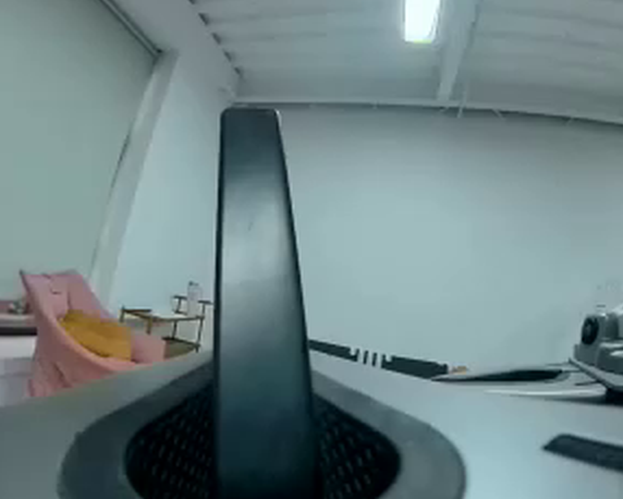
Operator: Camera distance of the point at (399,51)?
Robot: 2.4 meters
Operator: I'm wondering how far the point at (79,216) is from the point at (399,51).
Robot: 2.7 meters
Operator: Find the depth of the point at (316,223).
Robot: 2.8 meters
Operator: Say how far the point at (460,40) is from the point at (316,223).
Robot: 1.8 meters
Operator: Am I right that the point at (79,216) is closer to the camera than the point at (486,212), or not?
Robot: yes
Operator: Is it the case that the point at (75,107) is closer to the camera than the point at (460,40)?
Robot: yes
